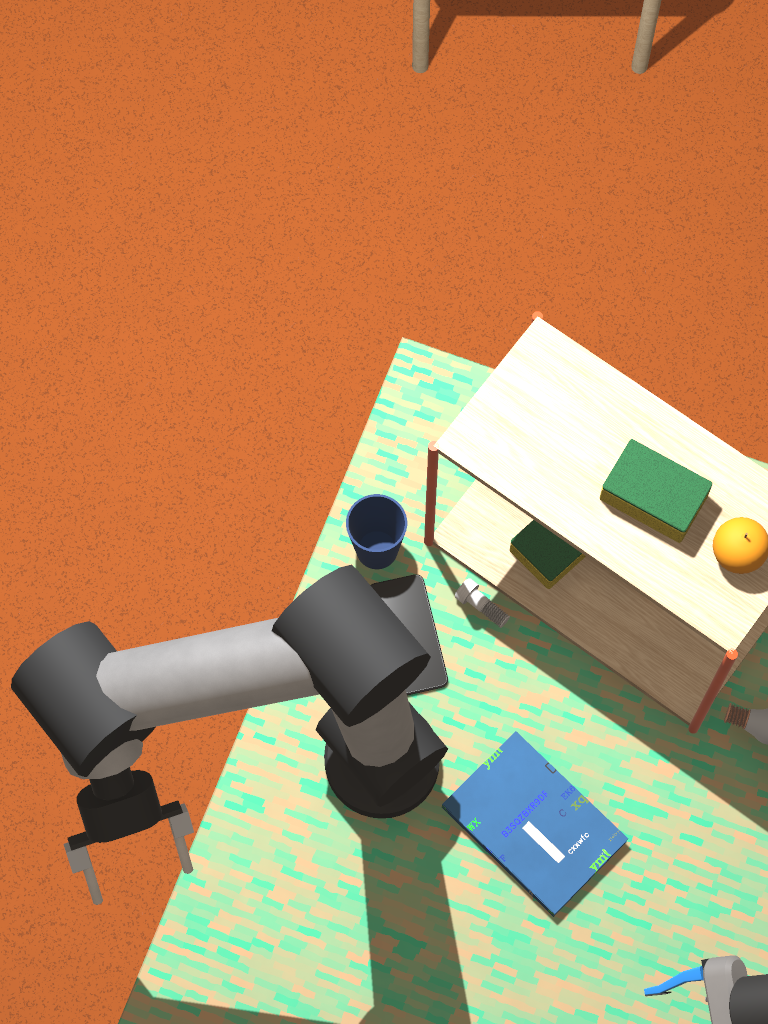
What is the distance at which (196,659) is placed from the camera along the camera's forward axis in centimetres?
213.7

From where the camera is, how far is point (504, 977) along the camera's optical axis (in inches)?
101.94

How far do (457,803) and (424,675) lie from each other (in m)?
0.167

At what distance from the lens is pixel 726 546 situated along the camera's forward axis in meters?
2.372

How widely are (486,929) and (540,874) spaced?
0.298 feet

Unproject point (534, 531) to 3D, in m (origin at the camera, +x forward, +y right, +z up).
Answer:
(2.725, 0.186, -0.024)

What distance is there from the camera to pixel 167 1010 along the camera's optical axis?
101.47 inches

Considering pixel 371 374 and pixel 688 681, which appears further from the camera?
pixel 371 374

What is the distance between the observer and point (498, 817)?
263.4cm

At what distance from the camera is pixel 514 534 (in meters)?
2.764

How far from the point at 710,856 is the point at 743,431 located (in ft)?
3.669

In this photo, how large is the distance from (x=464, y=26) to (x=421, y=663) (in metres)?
2.006

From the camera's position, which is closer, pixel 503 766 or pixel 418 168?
pixel 503 766

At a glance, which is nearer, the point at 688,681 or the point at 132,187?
the point at 688,681

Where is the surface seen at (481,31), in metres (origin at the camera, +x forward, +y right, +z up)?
(3.852, 0.170, 0.839)

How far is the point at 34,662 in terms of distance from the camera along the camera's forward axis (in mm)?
2181

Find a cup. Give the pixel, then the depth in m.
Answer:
(376, 529), 2.769 m

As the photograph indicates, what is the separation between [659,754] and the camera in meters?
2.679

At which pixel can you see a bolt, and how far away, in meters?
(480,602), 2.720 meters
